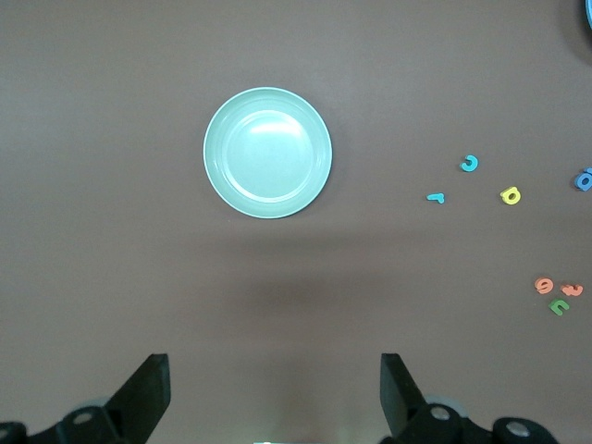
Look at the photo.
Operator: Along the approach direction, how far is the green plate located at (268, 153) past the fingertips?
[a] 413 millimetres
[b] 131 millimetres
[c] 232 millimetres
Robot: [a] 413 millimetres
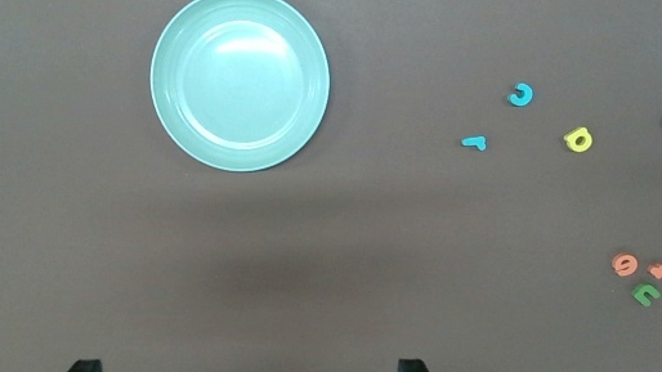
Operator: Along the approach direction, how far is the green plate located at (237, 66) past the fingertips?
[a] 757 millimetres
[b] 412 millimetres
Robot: [b] 412 millimetres
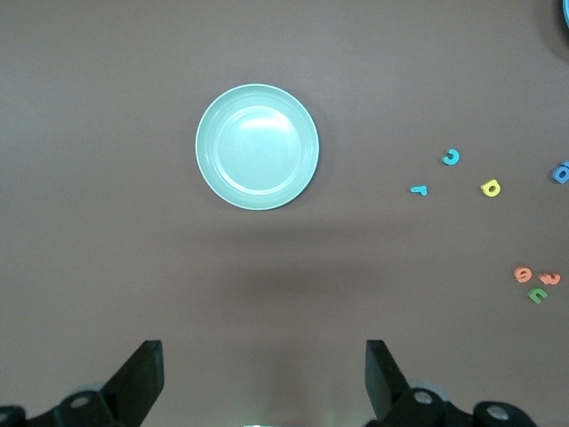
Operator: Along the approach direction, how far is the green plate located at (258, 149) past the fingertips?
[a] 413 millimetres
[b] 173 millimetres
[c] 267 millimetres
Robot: [a] 413 millimetres
